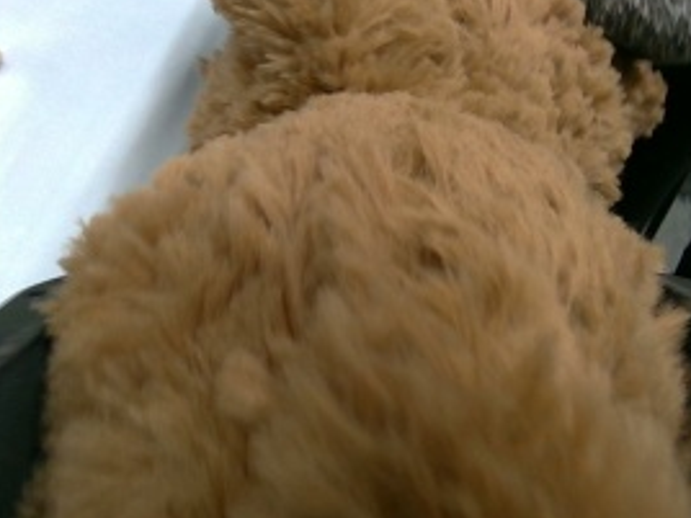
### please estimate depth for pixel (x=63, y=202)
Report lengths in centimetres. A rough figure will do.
It's roughly 21 centimetres from the lens.

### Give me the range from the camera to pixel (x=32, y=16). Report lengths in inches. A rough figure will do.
I'd estimate 10 inches.

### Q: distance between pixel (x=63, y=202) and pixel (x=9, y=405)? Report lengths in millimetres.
168 millimetres or so.

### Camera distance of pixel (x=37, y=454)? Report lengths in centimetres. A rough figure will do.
That's 7 centimetres.

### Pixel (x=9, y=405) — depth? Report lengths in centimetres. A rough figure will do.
Estimated at 6 centimetres.

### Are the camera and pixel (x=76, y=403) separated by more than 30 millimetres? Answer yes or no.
yes

